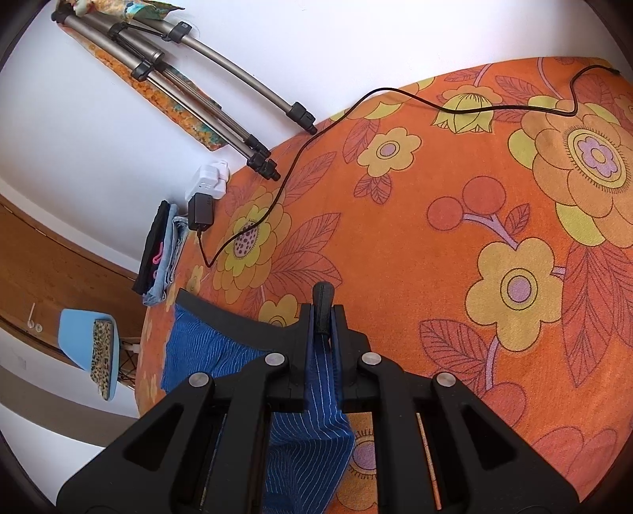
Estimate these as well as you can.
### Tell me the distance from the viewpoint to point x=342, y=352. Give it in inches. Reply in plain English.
Measured from the camera, point x=342, y=352 is 3.4 in away.

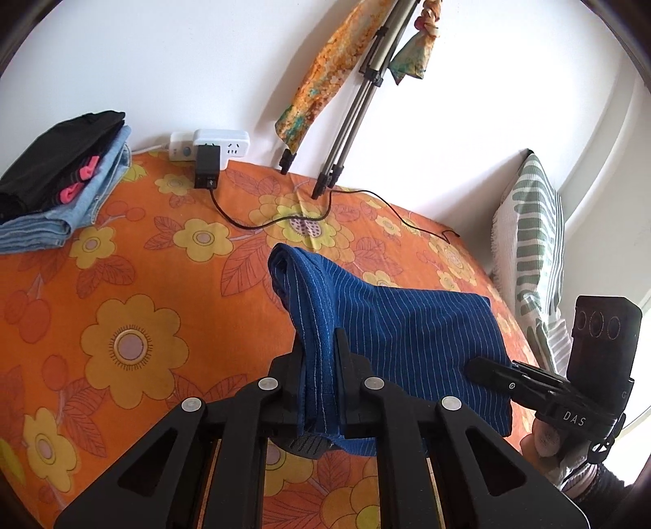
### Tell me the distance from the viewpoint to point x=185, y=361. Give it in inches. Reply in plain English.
Measured from the camera, point x=185, y=361 is 6.9 in away.

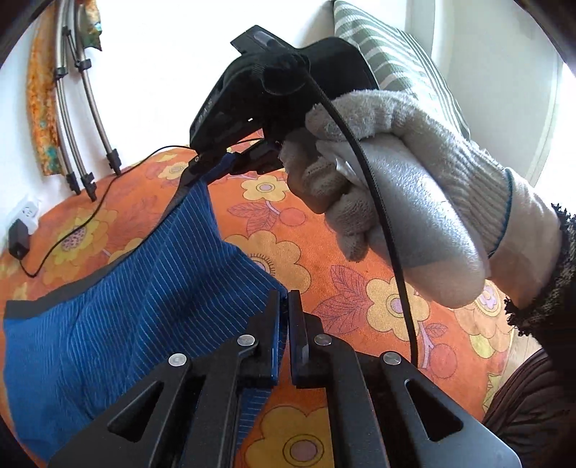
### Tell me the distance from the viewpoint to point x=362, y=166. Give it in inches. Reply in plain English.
Measured from the camera, point x=362, y=166 is 3.6 in away.

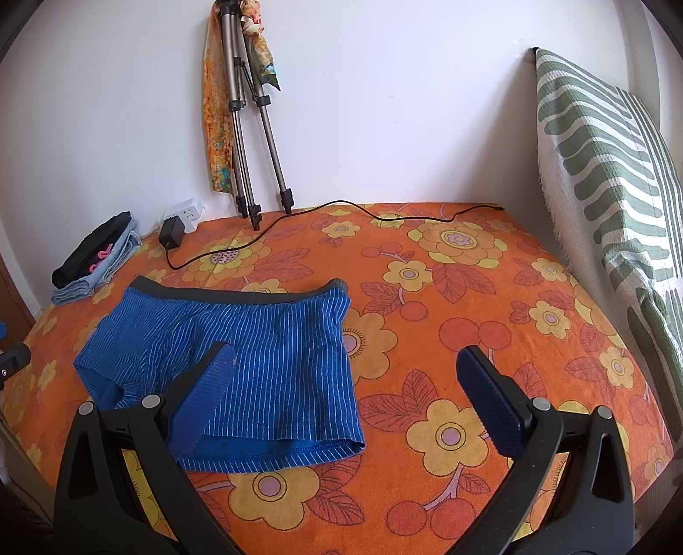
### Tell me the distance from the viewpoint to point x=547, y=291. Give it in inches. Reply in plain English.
Measured from the camera, point x=547, y=291 is 11.7 in away.

